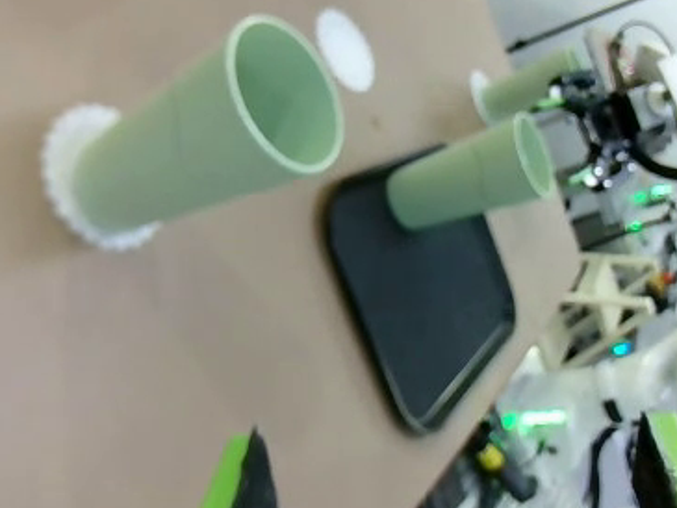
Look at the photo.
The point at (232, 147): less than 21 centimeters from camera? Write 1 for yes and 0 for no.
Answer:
0
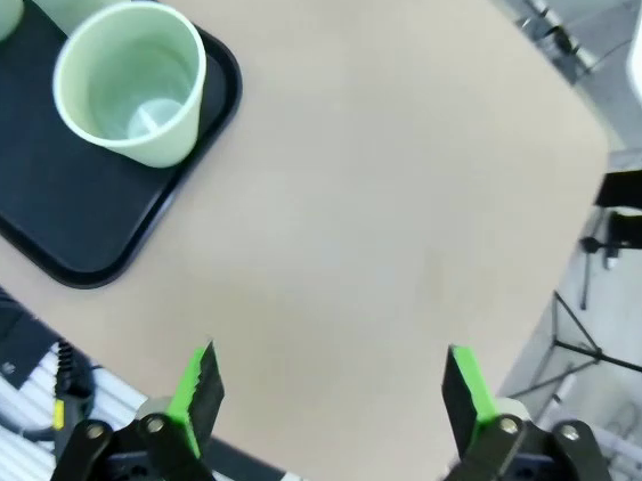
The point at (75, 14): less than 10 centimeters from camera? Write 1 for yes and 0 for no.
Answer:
0
